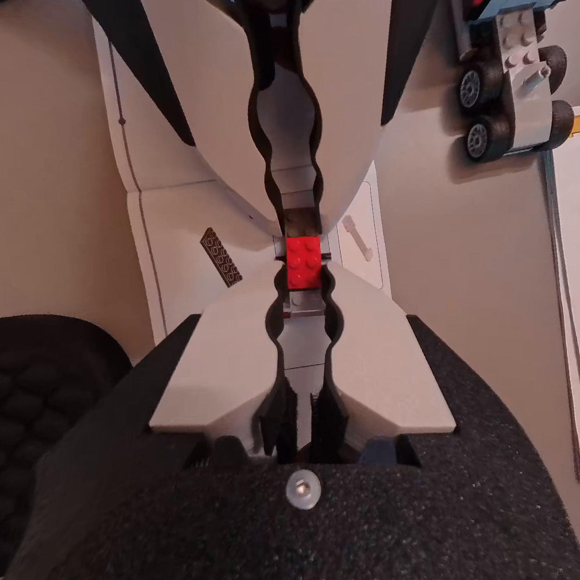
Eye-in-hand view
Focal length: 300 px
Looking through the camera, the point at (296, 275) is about 14.1 cm away.
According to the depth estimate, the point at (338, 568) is 4.2 cm from the camera.
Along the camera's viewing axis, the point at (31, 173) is 15.9 cm out.
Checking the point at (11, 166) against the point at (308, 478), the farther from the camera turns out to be the point at (11, 166).
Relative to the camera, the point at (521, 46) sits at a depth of 12.1 cm.
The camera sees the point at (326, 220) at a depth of 13.2 cm.
